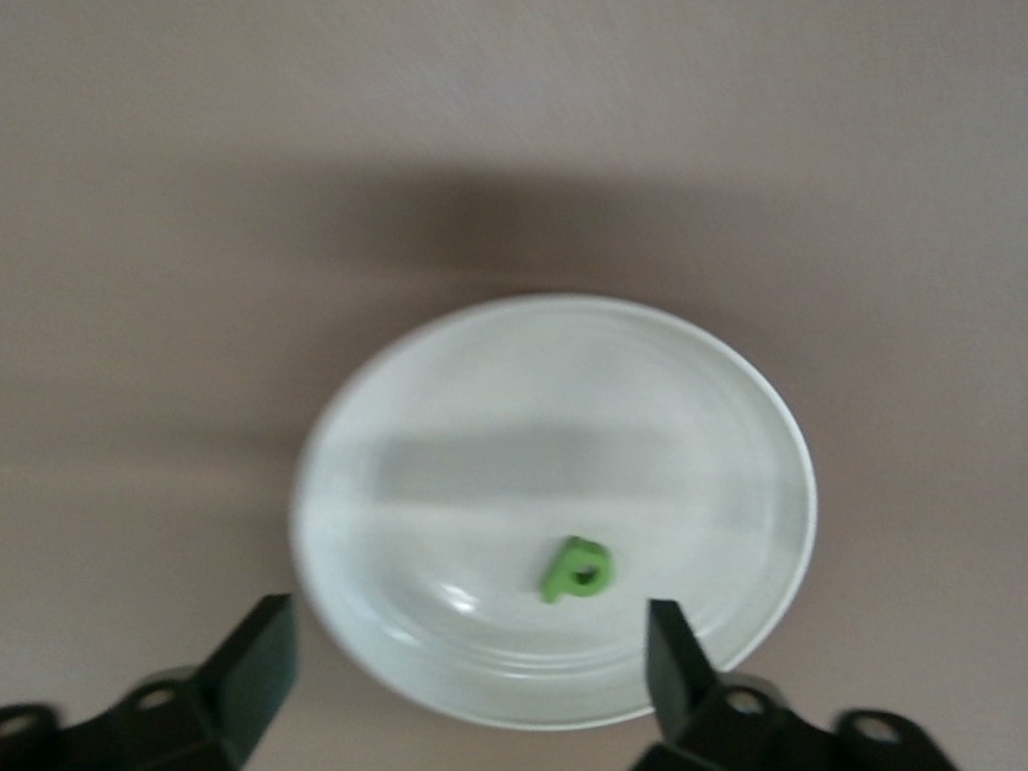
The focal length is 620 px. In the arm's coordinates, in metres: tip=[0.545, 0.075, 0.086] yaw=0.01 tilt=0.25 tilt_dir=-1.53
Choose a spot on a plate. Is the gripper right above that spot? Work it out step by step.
Plate: at (526, 424)
Where the gripper would land: (486, 457)
Error right in the picture ≈ 0.016 m
Error up in the picture ≈ 0.015 m
Picture right, in the arm's axes = (cos(yaw), sin(yaw)) = (cos(0.01), sin(0.01)) = (1.000, 0.010)
Picture up, in the arm's axes = (-sin(yaw), cos(yaw)) = (-0.010, 1.000)
Move = error right × picture right + error up × picture up = 0.016 × (1.000, 0.010) + 0.015 × (-0.010, 1.000) = (0.016, 0.015) m
New position = tip + move = (0.545, 0.075) + (0.016, 0.015) = (0.561, 0.090) m
Distance to move = √(0.016² + 0.015²) = 0.022 m
Lined up (within 0.02 m)? 0.022 ≥ 0.02, so no
